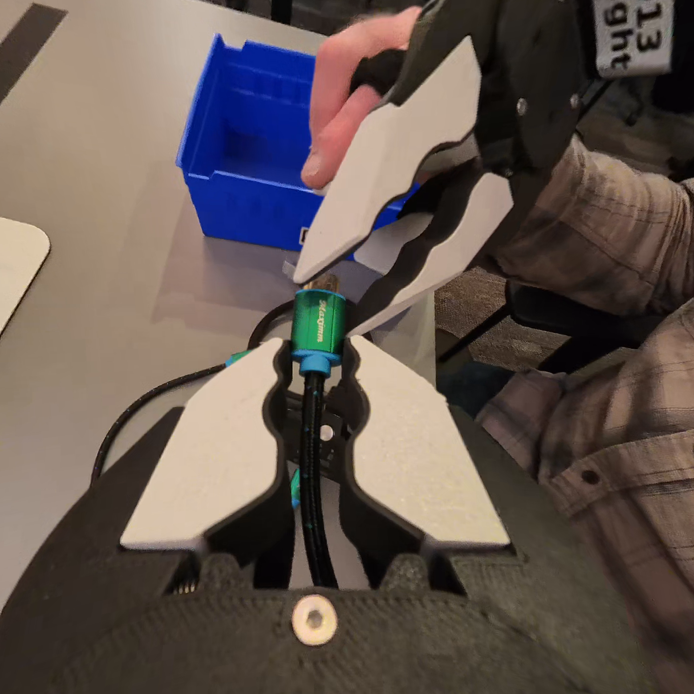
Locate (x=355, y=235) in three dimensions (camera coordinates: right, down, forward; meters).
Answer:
(0.002, -0.037, 0.126)

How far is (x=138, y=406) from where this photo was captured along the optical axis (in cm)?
32.0

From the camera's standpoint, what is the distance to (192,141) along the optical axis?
36.3 cm

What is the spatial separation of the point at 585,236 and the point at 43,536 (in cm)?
51.7

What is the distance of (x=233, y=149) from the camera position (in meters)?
0.489

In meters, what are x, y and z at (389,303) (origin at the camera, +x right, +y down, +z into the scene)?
(0.016, -0.016, 0.143)

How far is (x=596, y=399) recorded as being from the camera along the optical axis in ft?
1.202

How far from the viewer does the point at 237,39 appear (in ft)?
1.939

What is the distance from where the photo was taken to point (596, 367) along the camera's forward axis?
1.965 feet

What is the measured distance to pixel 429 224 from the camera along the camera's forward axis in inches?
6.57

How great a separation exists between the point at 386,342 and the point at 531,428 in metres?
0.188

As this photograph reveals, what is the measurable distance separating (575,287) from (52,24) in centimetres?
76.8

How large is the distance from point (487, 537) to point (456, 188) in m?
0.144

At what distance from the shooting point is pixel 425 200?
18.1 centimetres

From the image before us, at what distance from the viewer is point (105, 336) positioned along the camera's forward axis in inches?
13.51

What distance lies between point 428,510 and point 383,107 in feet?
0.406

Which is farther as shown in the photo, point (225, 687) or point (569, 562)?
point (569, 562)

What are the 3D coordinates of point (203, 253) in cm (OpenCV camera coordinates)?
(-16.9, -10.8, 41.3)

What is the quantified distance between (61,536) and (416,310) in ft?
1.400
